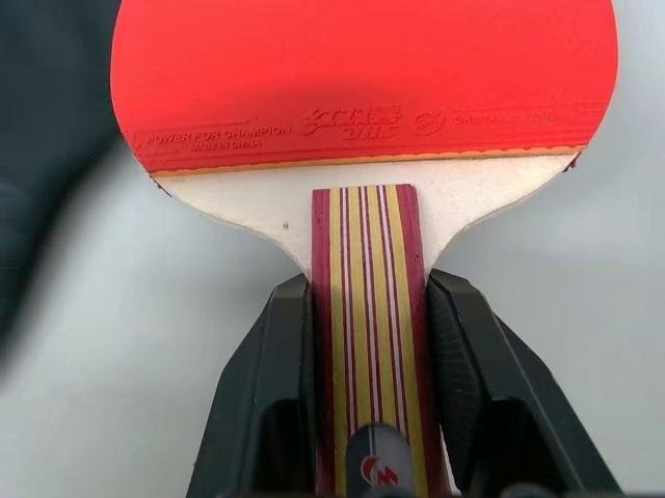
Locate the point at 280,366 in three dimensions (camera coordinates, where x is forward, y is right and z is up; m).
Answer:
(0.063, -0.007, -0.018)

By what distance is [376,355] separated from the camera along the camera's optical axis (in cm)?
7.7

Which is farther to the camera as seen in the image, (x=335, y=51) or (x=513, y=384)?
(x=335, y=51)

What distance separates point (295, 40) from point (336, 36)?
0.034 feet

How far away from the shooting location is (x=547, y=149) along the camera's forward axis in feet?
0.327

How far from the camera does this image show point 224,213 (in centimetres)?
10.1

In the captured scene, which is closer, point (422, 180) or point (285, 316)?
point (285, 316)

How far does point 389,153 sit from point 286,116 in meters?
0.028

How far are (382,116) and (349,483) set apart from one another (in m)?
0.081

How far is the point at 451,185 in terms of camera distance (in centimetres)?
9.8

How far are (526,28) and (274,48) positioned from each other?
64 mm

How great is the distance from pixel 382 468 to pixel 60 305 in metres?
0.156

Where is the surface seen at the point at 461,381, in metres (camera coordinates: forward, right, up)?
(0.065, 0.021, -0.021)

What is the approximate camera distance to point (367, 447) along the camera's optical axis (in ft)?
0.230

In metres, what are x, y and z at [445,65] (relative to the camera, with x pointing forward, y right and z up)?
(0.103, 0.030, 0.046)

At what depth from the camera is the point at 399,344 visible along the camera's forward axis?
0.078 m

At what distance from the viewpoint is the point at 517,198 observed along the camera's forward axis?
9.7cm

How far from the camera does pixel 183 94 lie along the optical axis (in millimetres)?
106

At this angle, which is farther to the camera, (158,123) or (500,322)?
(158,123)

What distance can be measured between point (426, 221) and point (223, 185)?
1.98 inches

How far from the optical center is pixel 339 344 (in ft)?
0.258
